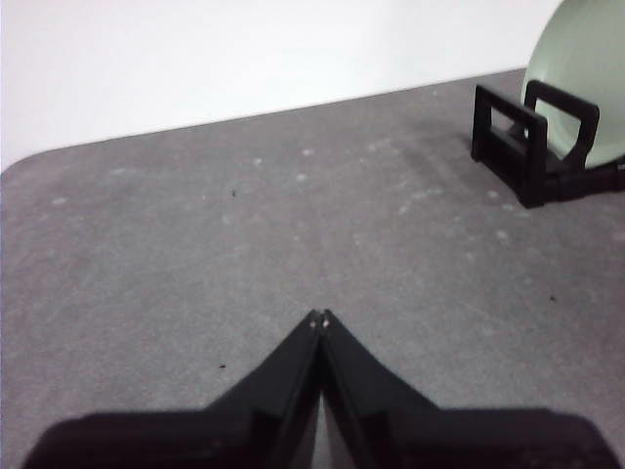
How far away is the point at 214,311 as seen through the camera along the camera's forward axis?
0.32 meters

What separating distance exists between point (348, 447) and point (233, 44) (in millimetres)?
674

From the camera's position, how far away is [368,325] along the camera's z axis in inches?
11.50

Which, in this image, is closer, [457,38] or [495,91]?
[495,91]

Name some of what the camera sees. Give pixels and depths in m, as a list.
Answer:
- green plate [586, 68]: 0.422 m

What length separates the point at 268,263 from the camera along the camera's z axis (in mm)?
365

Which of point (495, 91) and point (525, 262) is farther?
point (495, 91)

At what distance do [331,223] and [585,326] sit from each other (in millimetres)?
214

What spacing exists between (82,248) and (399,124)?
408 millimetres

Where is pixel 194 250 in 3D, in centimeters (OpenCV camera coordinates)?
(-11.1, 1.4, 39.5)

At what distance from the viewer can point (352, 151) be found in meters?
0.54

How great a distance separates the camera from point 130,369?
0.937 ft

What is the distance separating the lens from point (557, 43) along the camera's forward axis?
0.45 metres

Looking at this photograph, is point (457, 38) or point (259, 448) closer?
point (259, 448)

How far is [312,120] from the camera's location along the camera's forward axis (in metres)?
0.65

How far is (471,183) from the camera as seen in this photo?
43.7cm

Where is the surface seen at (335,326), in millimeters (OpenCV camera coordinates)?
(4, 24, 116)

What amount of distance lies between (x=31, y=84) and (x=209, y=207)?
1.317 ft
